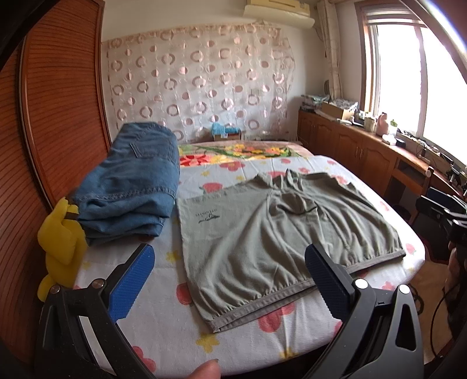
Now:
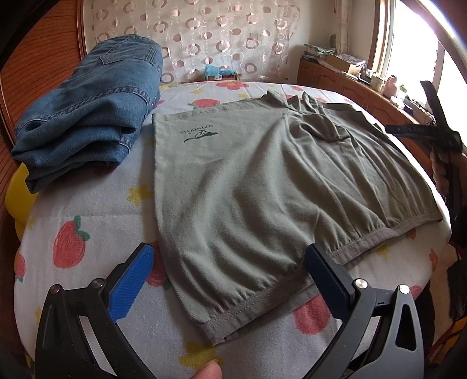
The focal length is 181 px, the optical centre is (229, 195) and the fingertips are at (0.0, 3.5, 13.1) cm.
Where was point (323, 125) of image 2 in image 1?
[295, 202]
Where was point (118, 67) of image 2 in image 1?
[150, 166]
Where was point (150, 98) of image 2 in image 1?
[175, 193]
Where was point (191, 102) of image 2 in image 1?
[201, 185]
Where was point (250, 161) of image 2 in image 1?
[239, 236]
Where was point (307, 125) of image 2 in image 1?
[282, 204]
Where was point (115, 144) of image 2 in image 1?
[155, 224]
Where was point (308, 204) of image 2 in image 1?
[272, 262]
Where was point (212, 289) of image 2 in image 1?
[214, 305]
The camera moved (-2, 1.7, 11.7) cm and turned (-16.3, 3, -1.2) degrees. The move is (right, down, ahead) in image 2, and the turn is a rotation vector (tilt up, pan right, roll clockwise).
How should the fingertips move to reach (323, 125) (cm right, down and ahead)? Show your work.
In image 1: (295, 202)
Lens distortion: too large to triangulate
Depth ≈ 20.8 cm
Right of the camera ≈ 12.8 cm
Down from the camera ≈ -9.6 cm
From the fingertips = (right, down, depth) - fingertips = (12.8, -9.6, 20.8) - (0.0, 3.5, 13.1) = (12.8, -13.1, 7.7) cm
If I closed now, would that point be between the fingertips? no
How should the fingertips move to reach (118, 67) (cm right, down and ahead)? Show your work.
In image 1: (150, 166)
Lens distortion: too large to triangulate
Depth ≈ 13.7 cm
Right of the camera ≈ -12.7 cm
Down from the camera ≈ -14.7 cm
From the fingertips = (right, down, depth) - fingertips = (-12.7, -14.7, 13.7) - (0.0, 3.5, 13.1) = (-12.7, -18.2, 0.6) cm
If I closed now, would that point be between the fingertips? no
